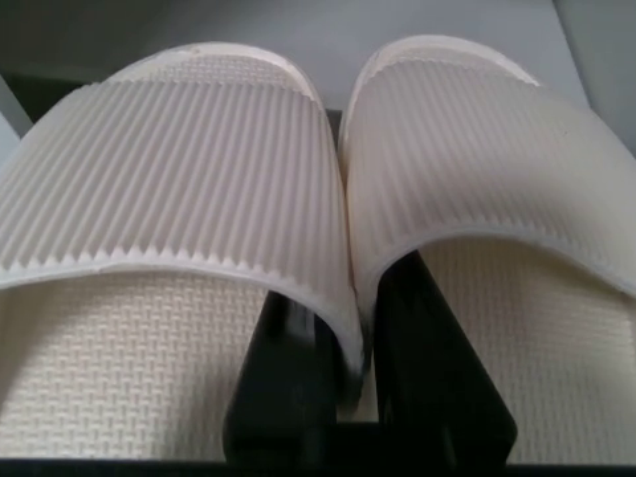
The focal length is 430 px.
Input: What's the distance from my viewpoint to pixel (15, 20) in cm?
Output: Approx. 24.8 centimetres.
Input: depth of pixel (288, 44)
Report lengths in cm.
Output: Approx. 25.4 centimetres.
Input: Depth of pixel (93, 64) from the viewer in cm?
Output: Approx. 24.2 centimetres.
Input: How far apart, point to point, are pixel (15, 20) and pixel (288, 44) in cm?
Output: Approx. 16.0 centimetres.
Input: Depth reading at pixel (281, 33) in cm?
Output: Approx. 25.6 centimetres.
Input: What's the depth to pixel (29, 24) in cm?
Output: Approx. 24.8 centimetres.
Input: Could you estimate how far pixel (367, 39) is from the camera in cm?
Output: Approx. 26.0 centimetres.
